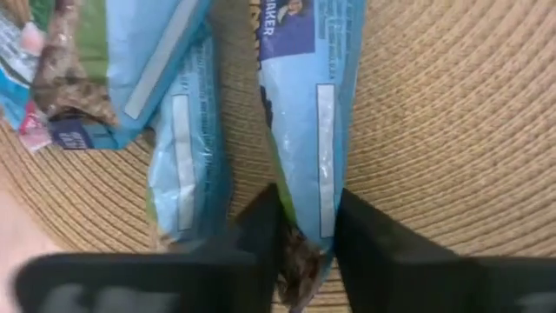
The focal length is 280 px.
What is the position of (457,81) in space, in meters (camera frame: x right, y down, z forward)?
(0.065, -0.027, 0.101)

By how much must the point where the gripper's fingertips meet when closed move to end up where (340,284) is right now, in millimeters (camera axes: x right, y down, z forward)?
(15, 34, 5)

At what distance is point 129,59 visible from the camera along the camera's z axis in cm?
8.1

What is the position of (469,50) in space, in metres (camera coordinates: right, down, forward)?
(0.068, -0.037, 0.099)

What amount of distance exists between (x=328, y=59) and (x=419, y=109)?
49 mm

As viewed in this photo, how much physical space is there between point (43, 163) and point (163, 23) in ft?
0.34

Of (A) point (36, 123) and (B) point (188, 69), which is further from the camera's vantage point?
(A) point (36, 123)

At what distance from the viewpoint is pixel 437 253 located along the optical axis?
0.194ft

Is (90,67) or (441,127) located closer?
(90,67)

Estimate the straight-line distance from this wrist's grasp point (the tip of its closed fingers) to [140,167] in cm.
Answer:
7.4

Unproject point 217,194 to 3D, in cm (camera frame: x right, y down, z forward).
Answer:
(-2.2, 1.4, 10.4)

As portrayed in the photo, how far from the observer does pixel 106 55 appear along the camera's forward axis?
0.265 feet

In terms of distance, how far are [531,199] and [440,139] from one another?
0.04m

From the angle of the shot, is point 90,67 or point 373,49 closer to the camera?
point 90,67

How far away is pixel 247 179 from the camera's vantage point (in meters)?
0.12

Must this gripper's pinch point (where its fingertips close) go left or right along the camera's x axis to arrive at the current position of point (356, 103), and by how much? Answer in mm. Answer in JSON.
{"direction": "right", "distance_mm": 20}

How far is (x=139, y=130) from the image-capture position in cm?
9.6

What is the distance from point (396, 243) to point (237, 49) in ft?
0.30

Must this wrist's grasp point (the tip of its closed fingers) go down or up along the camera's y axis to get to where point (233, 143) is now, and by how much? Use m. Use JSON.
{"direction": "up", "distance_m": 0.024}

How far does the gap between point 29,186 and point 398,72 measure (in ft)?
0.57

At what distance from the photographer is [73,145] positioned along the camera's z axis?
0.320 ft

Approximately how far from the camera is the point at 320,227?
8.1cm

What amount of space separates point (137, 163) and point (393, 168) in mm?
107

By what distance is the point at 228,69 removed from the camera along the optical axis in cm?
11.4

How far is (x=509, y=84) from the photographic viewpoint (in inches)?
3.84
